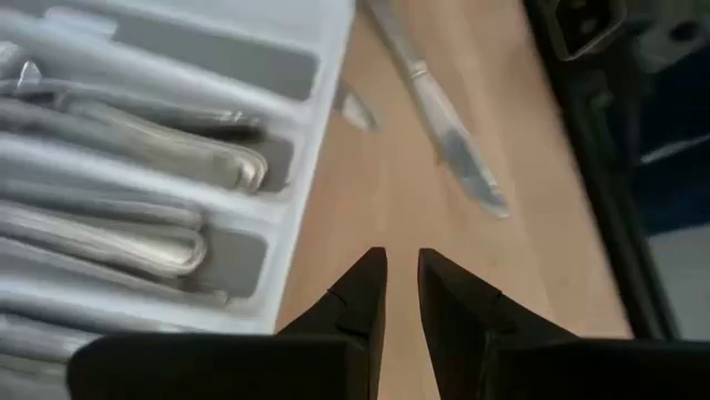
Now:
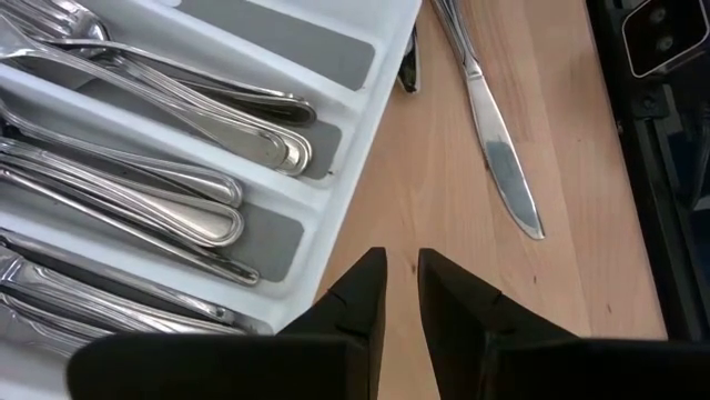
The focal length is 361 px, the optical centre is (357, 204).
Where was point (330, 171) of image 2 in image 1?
[286, 183]
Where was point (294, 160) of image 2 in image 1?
[250, 177]
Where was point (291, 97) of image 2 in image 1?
[240, 115]
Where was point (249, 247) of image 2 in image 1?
[215, 267]
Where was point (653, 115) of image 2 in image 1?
[589, 93]
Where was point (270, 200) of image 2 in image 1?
[230, 219]
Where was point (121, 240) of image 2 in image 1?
[86, 277]
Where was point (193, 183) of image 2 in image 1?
[153, 212]
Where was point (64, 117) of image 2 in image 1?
[10, 162]
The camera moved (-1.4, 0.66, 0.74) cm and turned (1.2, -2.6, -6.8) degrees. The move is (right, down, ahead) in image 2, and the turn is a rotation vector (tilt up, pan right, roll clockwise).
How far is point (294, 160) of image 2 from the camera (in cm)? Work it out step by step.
In image 1: (250, 177)
Lens distortion: small
With the camera's turn undone = (250, 177) rotated by (-1.2, 2.6, 6.8) degrees = (271, 174)
Disparity in x = 271 − 294 = -23 px
Pixels from centre = 271 − 357 = -86 px
Depth = (focal length × move right − pixels from centre × move ahead) / disparity = (361 × (-1.4) − (-86) × 0.74) / (-23) = (-505.4 − (-63.64)) / (-23) = -441.76 / (-23) = 19.2 cm
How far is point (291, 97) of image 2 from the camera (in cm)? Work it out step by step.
In image 1: (240, 115)
Lens distortion: small
With the camera's turn undone = (240, 115) rotated by (-1.2, 2.6, 6.8) degrees = (269, 112)
Disparity in x = 269 − 291 = -22 px
Pixels from centre = 269 − 357 = -88 px
Depth = (focal length × move right − pixels from centre × move ahead) / disparity = (361 × (-1.4) − (-88) × 0.74) / (-22) = (-505.4 − (-65.12)) / (-22) = -440.28 / (-22) = 20.0 cm
